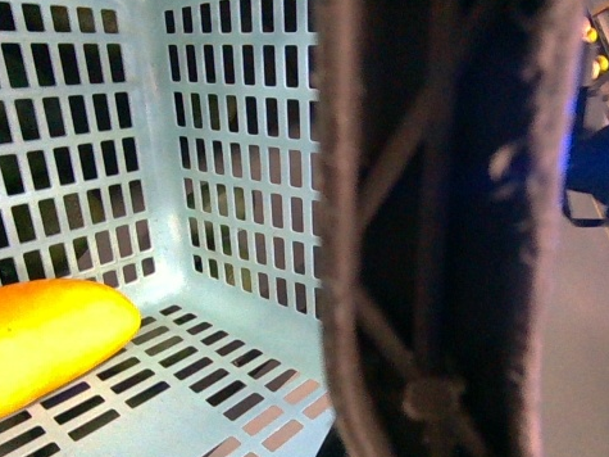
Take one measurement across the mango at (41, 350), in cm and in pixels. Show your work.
Physical span: about 5.7 cm
Edges: (23, 283), (53, 390)
Span in pixels = sqrt((53 - 23)^2 + (390 - 283)^2) = 111 px
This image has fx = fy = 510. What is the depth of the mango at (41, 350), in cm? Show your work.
Distance = focal length * physical span / span in pixels = 510 * 5.7 / 111 = 26.2 cm
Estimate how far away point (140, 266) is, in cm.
33.8
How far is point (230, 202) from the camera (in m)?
0.316
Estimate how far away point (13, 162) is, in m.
0.263
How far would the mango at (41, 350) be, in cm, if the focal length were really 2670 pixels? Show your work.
Distance = focal length * physical span / span in pixels = 2670 * 5.7 / 111 = 137.1 cm
